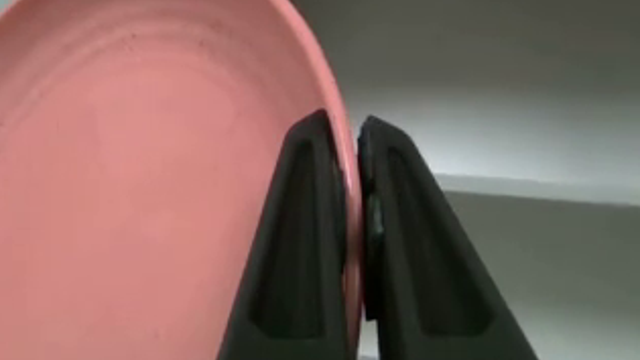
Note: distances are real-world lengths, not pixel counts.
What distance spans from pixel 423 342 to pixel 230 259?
0.07 m

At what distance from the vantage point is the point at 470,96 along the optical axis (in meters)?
0.45

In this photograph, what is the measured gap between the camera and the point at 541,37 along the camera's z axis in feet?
1.57

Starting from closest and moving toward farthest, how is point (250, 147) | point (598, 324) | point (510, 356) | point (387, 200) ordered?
1. point (510, 356)
2. point (387, 200)
3. point (250, 147)
4. point (598, 324)

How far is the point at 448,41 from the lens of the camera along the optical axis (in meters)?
0.49

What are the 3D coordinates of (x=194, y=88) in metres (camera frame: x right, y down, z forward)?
(-0.030, -0.021, 0.154)

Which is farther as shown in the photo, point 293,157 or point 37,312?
point 37,312

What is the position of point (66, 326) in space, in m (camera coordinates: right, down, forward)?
(-0.064, 0.037, 0.165)

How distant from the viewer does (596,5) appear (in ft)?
1.61

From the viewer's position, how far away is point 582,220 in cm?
66.4

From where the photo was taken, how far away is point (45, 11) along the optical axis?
166 millimetres

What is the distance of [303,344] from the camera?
8.1cm

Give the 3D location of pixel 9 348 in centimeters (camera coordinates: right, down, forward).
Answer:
(-8.2, 4.4, 17.2)

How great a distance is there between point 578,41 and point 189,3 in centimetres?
38.5

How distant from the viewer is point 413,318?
84mm

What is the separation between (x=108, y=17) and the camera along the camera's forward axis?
0.16 m

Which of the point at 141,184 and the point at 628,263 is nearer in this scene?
the point at 141,184

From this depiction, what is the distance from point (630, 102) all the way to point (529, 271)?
10.42 inches

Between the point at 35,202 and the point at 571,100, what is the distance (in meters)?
0.36

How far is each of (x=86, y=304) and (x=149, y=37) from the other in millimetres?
68

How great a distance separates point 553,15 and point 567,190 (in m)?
0.16

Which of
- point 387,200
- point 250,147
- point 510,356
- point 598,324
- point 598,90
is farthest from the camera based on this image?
point 598,324
